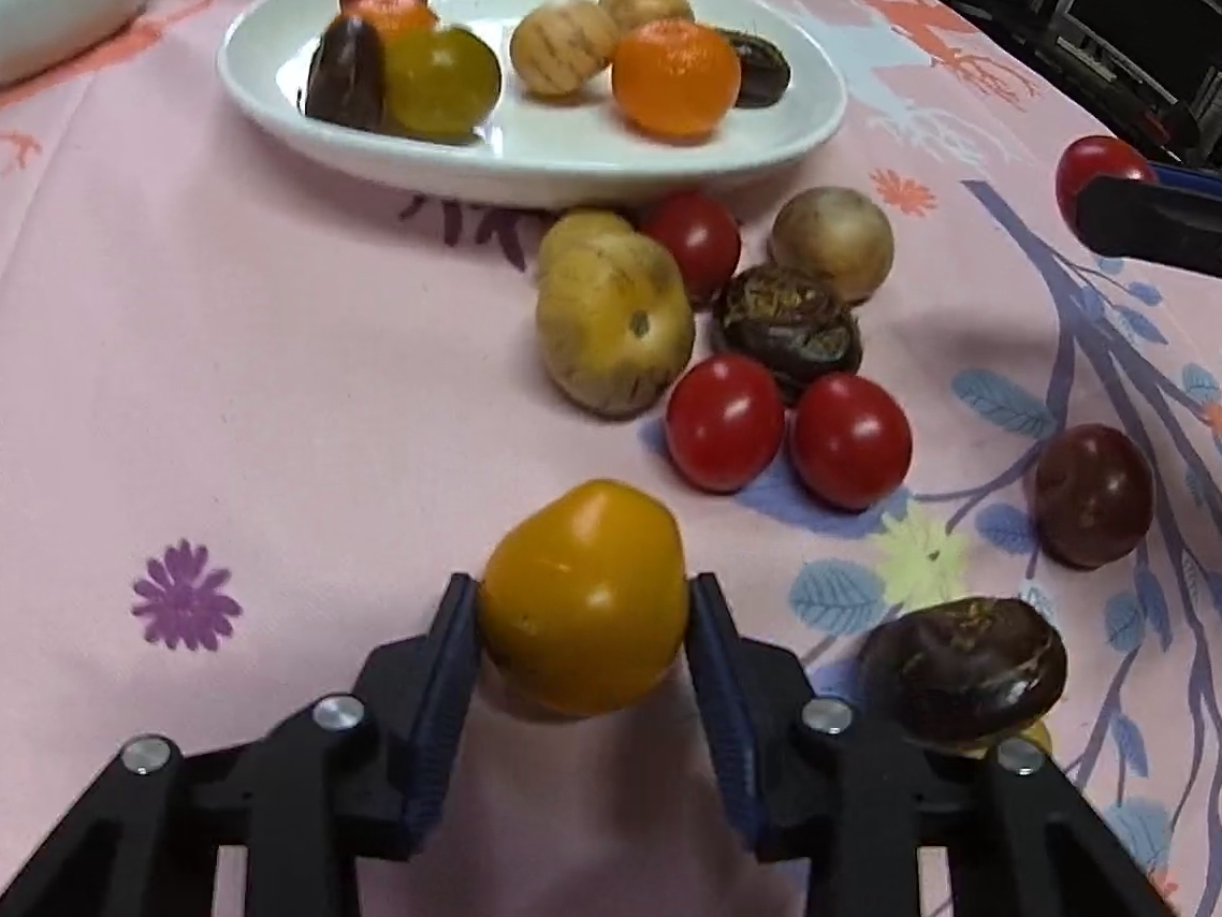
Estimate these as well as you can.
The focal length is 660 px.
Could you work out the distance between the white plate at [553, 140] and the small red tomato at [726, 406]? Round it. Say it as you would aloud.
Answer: Thirteen centimetres
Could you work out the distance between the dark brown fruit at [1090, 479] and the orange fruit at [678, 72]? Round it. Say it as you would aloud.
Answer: Eighteen centimetres
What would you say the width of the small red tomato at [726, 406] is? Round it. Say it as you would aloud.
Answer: Three centimetres
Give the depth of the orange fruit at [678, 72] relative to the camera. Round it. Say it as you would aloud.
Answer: Twenty centimetres
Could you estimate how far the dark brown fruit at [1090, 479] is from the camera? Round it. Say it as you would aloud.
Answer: Fourteen centimetres
